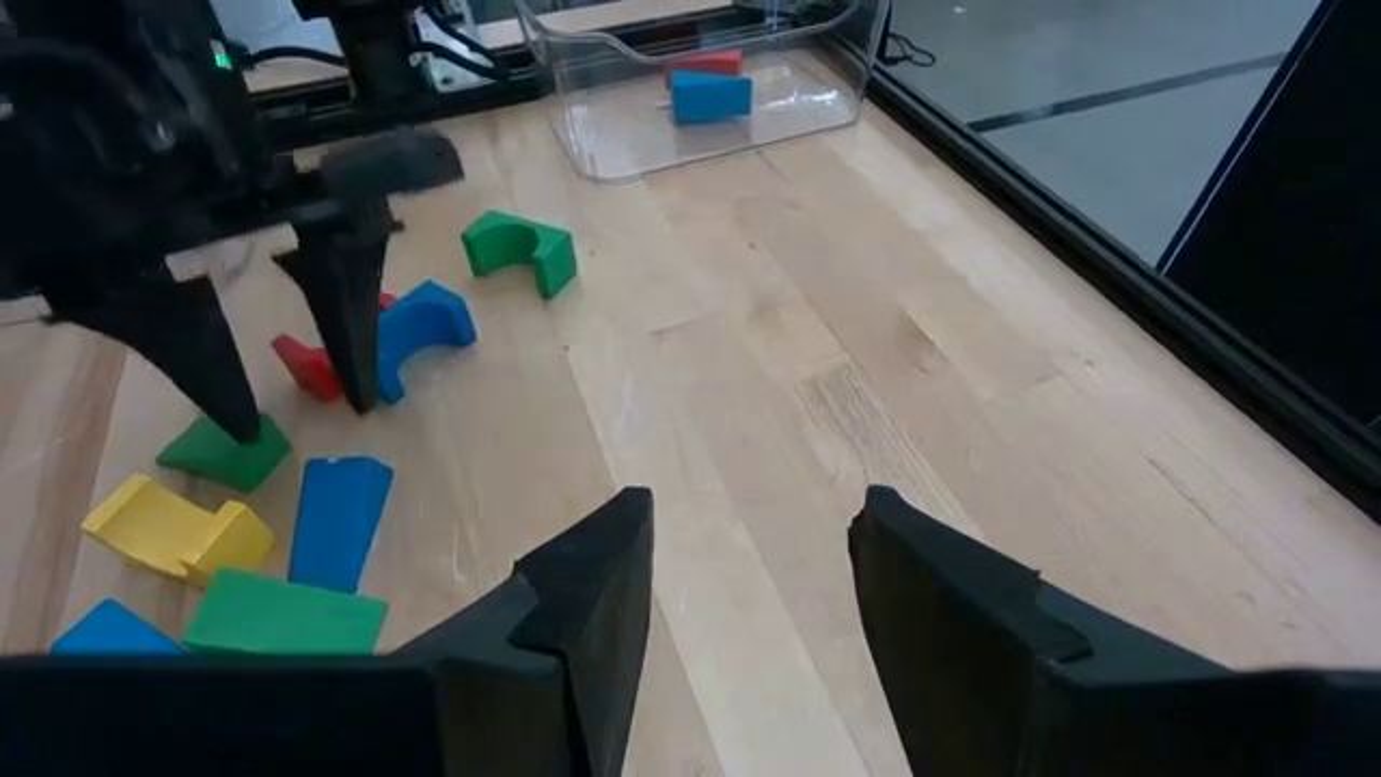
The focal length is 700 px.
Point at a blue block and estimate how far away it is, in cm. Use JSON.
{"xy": [348, 484], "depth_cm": 30.6}
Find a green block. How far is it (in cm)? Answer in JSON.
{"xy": [262, 614], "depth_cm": 26.7}
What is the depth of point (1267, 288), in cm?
131.1
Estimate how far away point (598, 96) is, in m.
0.455
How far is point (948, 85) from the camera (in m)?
2.383
